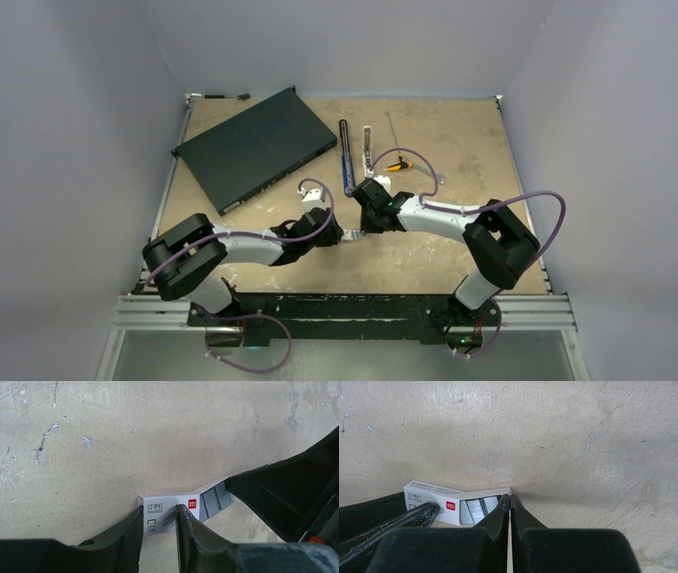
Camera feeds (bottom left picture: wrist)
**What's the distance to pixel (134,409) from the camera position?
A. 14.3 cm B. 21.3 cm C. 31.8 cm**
A.

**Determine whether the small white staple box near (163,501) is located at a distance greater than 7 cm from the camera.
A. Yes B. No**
A.

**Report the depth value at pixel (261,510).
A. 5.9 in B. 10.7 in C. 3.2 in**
A.

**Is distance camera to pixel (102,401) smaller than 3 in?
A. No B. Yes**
A.

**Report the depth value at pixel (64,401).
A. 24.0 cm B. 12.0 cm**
B.

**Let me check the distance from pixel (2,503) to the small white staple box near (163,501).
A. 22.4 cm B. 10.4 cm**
B.

